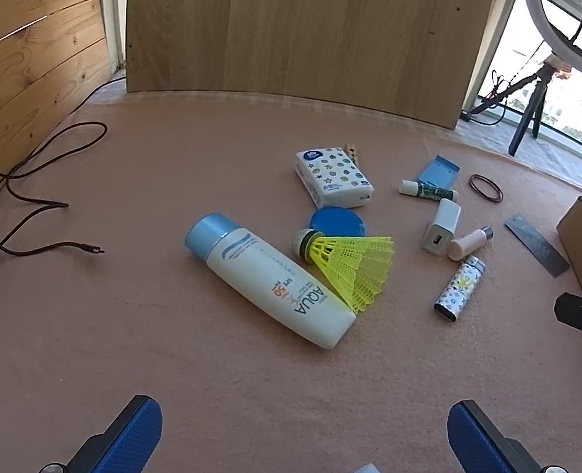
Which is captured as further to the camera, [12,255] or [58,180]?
[58,180]

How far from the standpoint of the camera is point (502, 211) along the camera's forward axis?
15.29 inches

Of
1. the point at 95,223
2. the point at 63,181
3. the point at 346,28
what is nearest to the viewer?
the point at 95,223

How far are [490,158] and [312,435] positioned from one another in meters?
0.489

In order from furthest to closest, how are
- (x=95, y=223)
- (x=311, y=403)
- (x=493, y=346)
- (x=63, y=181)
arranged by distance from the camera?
(x=63, y=181)
(x=95, y=223)
(x=493, y=346)
(x=311, y=403)

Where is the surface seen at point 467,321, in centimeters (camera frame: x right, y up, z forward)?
(15.5, -7.0, 27.0)

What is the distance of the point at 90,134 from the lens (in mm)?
423

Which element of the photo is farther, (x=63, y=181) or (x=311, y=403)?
(x=63, y=181)

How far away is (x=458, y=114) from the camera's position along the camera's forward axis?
0.512 m

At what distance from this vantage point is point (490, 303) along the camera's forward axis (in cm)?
28.5

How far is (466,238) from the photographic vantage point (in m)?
0.311

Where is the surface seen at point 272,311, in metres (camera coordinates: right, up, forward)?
(-0.013, -0.053, 0.241)

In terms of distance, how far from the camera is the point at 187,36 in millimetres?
468

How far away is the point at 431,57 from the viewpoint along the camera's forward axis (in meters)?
0.462

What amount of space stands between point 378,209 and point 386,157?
0.108 meters

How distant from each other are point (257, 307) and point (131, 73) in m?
0.489

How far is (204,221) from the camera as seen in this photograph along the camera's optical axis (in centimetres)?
27.8

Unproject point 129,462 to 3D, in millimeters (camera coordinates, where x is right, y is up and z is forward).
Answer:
(-47, -61, 74)

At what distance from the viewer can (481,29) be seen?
16.44 inches

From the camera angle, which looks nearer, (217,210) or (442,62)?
(217,210)

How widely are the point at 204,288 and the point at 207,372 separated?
0.233 feet

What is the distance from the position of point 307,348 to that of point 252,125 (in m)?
0.317

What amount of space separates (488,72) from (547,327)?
1.668 feet
